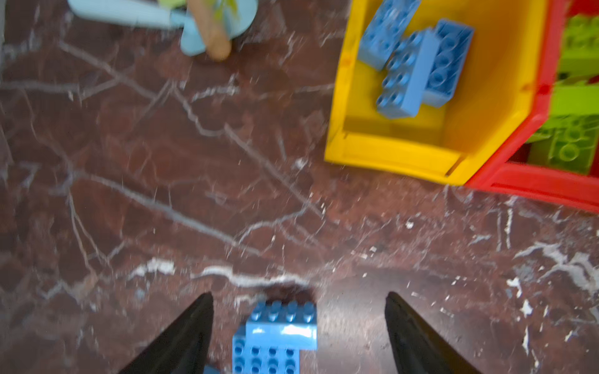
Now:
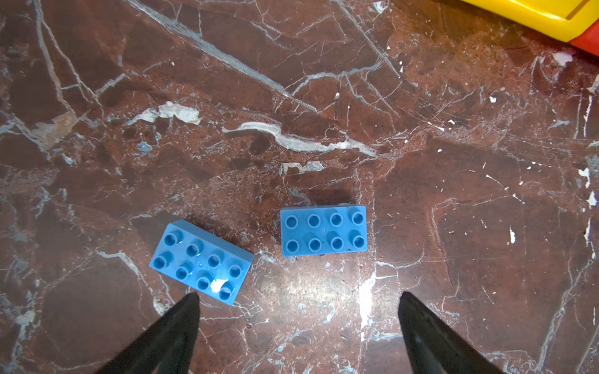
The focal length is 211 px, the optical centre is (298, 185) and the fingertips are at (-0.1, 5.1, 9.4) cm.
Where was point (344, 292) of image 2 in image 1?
out of view
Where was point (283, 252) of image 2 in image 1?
out of view
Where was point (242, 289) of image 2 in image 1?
out of view
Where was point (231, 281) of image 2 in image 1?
out of view
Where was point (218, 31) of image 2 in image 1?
[183, 202]
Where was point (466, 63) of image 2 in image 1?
[380, 197]
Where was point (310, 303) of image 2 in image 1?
out of view
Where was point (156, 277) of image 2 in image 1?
out of view
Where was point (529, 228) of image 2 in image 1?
[461, 340]
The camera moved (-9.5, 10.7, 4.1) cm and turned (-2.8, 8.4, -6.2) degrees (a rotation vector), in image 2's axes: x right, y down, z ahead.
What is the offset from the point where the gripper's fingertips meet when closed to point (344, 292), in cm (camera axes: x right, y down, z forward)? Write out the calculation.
Match in image 1: out of view, so can't triangulate
Depth by eye ≈ 17.5 cm
Right of the camera ≈ 3.8 cm
Down from the camera ≈ 8.3 cm
Offset = (right, down, depth) − fingertips = (3.8, 8.3, 17.5) − (-0.1, 5.1, 9.4) = (3.9, 3.2, 8.1) cm
If I closed now, would that point be between the fingertips? no
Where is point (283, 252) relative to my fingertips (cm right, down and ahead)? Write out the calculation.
Match in image 1: out of view, so can't triangulate
Depth by eye ≈ 15.2 cm
Right of the camera ≈ -1.1 cm
Down from the camera ≈ 4.5 cm
Offset = (right, down, depth) − fingertips = (-1.1, 4.5, 15.2) − (-0.1, 5.1, 9.4) = (-1.0, -0.6, 5.8) cm
If I closed now, would that point be between the fingertips? no
